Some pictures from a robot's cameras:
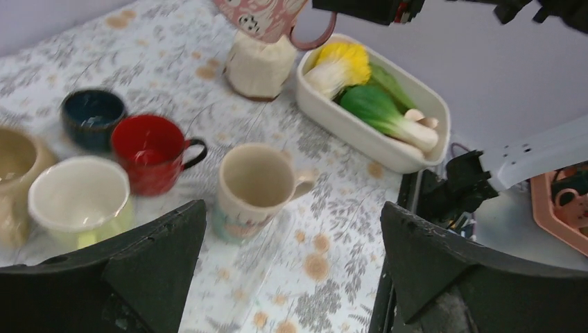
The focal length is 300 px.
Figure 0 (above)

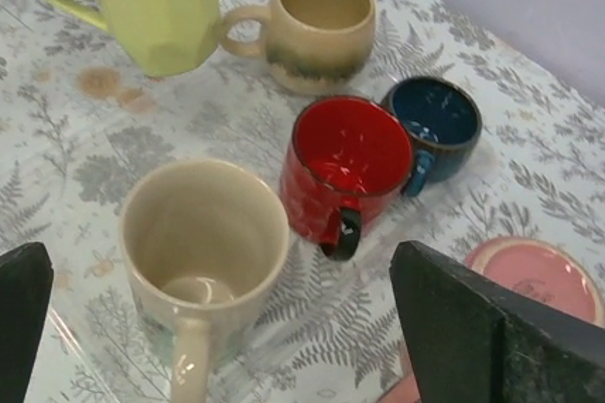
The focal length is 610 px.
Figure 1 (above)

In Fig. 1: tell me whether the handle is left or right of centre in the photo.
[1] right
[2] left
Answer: [2]
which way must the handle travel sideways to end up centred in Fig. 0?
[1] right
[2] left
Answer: [1]
